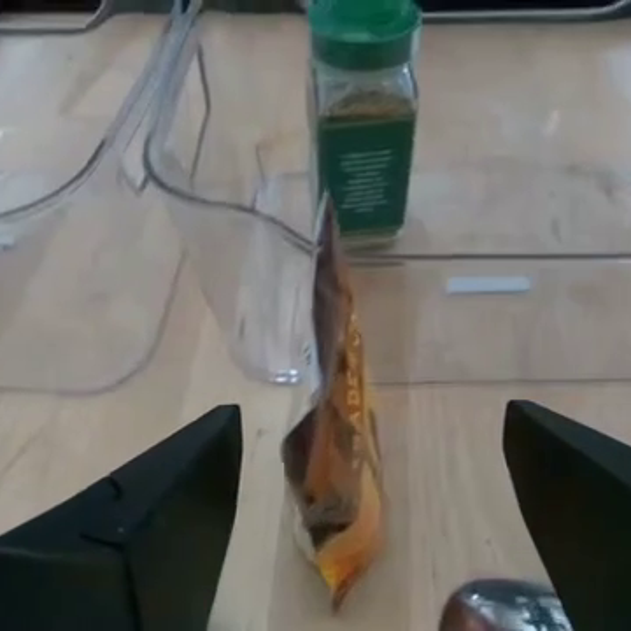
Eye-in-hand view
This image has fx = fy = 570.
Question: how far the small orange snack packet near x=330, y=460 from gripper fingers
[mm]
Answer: 11 mm

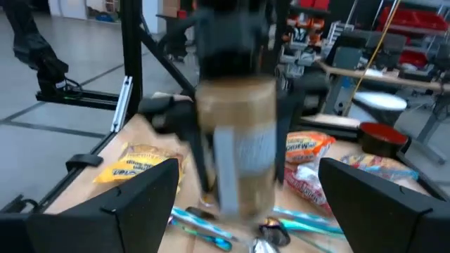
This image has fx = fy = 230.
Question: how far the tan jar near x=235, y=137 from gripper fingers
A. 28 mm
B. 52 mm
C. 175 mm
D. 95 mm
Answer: B

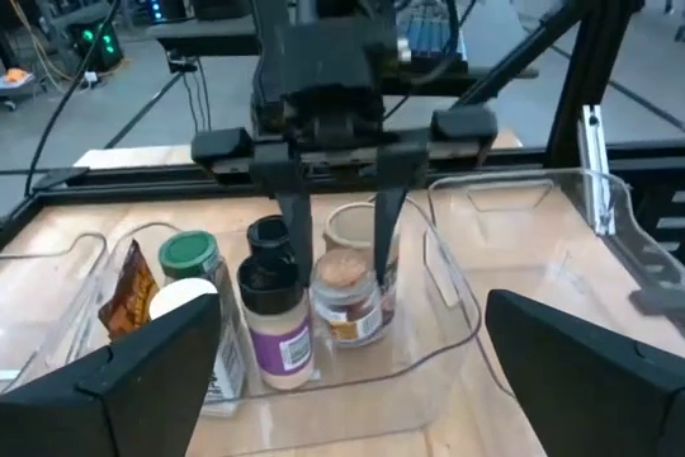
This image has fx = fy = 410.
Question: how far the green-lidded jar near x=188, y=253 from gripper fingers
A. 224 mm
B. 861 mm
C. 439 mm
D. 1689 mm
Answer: A

